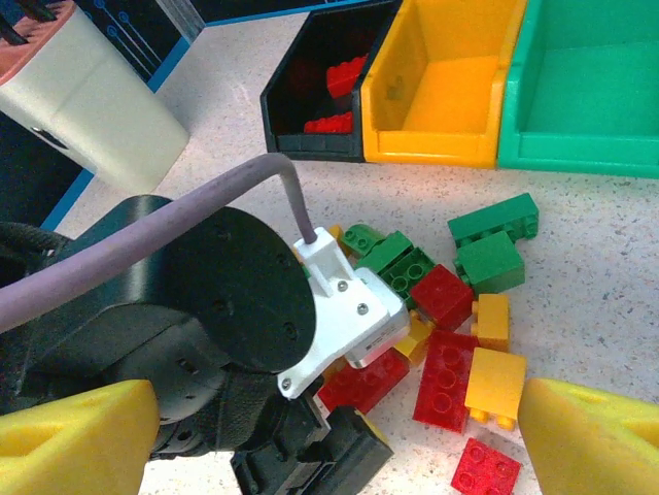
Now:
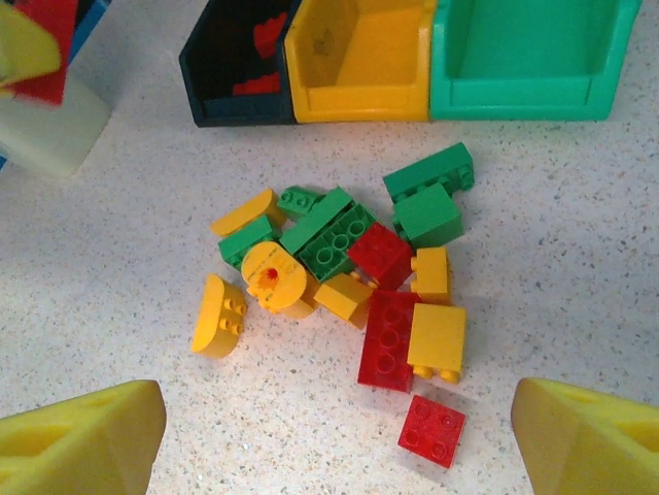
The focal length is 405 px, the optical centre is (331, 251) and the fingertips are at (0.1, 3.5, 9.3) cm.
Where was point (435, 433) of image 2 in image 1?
[489, 479]
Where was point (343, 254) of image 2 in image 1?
[403, 292]
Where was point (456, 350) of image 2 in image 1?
[514, 397]
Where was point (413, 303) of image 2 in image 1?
[472, 346]
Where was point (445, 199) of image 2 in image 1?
[509, 247]
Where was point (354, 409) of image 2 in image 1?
[406, 445]
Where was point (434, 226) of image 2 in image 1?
[497, 272]
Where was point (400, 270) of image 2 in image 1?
[460, 313]
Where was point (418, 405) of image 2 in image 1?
[473, 448]
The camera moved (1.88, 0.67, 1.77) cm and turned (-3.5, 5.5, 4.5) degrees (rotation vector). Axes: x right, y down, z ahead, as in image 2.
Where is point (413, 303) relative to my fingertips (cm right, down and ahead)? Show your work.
Same point in image 1: (472, 346)
Lens distortion: small
Without the rotation = (472, 346) rotated by (3.5, -5.5, -4.5) degrees = (434, 309)
Disparity in x = 434 - 413 = 21 px
Pixels from centre = 434 - 331 = 103 px
Depth = (focal length · move right - pixels from centre · move ahead) / disparity = (405 · 1.88 - 103 · 1.77) / 21 = (761.4 - 182.31) / 21 = 579.09 / 21 = 27.6 cm
Right of the camera = (x - centre x) · depth / focal length = (413 - 331) · 27.6 / 405 = 5.6 cm
Down from the camera = (y - centre y) · depth / focal length = (303 - 251) · 27.6 / 405 = 3.5 cm
From the fingertips = (right, down, depth) - fingertips = (5.6, 3.5, 27.6) - (0.1, 3.5, 9.3) = (5.5, 0.0, 18.3) cm
Between the fingers? no
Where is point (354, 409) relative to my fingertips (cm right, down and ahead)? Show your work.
Same point in image 1: (406, 445)
Lens distortion: small
Without the rotation = (406, 445) rotated by (3.5, -5.5, -4.5) degrees = (378, 408)
Disparity in x = 378 - 354 = 24 px
Pixels from centre = 378 - 331 = 47 px
Depth = (focal length · move right - pixels from centre · move ahead) / disparity = (405 · 1.88 - 47 · 1.77) / 24 = (761.4 - 83.19) / 24 = 678.21 / 24 = 28.3 cm
Right of the camera = (x - centre x) · depth / focal length = (354 - 331) · 28.3 / 405 = 1.6 cm
Down from the camera = (y - centre y) · depth / focal length = (409 - 251) · 28.3 / 405 = 11.0 cm
From the fingertips = (right, down, depth) - fingertips = (1.6, 11.0, 28.3) - (0.1, 3.5, 9.3) = (1.5, 7.5, 19.0) cm
Between the fingers? no
